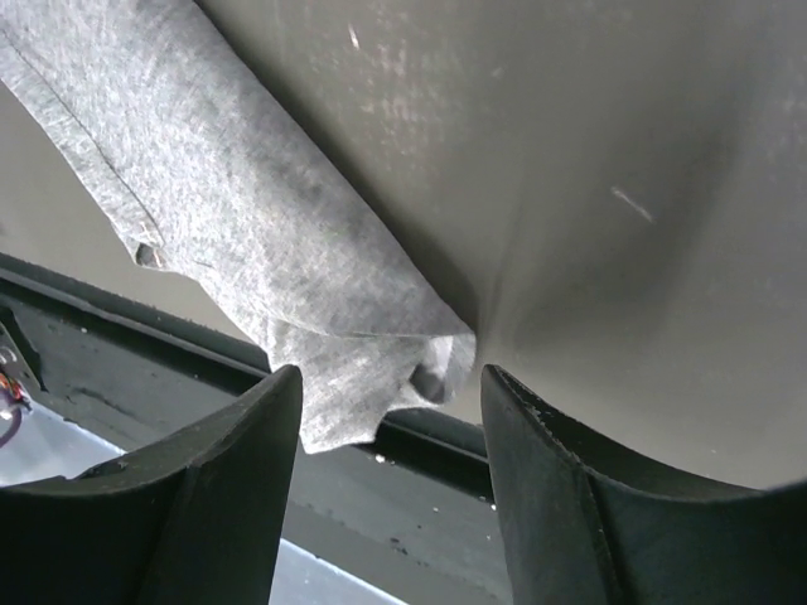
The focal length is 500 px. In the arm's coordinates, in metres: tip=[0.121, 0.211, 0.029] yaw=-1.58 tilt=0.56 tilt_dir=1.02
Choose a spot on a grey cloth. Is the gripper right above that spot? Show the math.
Grey cloth: pixel (217, 194)
Spot straight below the gripper: (408, 352)
Offset right in the image ≈ -0.062 m
Offset up in the image ≈ 0.044 m
Image right, in the arm's axes = (cos(yaw), sin(yaw)) = (cos(-1.58), sin(-1.58)) = (-0.009, -1.000)
Image up, in the arm's axes = (-sin(yaw), cos(yaw)) = (1.000, -0.009)
Move = offset right × image right + offset up × image up = -0.062 × (-0.009, -1.000) + 0.044 × (1.000, -0.009) = (0.045, 0.062) m
Goal = tip + move = (0.121, 0.211) + (0.045, 0.062) = (0.166, 0.273) m
Distance to move = √(0.045² + 0.062²) = 0.077 m
Lined up (within 0.02 m)? 0.077 ≥ 0.02, so no
